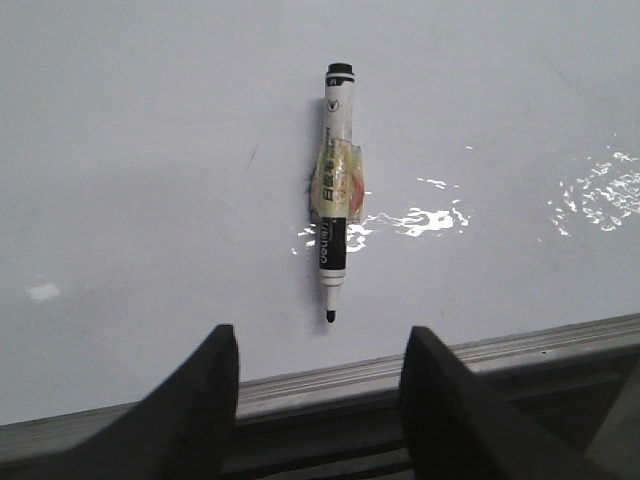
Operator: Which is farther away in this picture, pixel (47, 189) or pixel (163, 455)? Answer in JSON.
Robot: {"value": "pixel (47, 189)"}
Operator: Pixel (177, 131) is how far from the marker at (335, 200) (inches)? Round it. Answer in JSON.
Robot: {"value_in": 4}
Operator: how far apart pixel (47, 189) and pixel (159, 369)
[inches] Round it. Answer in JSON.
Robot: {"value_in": 4}
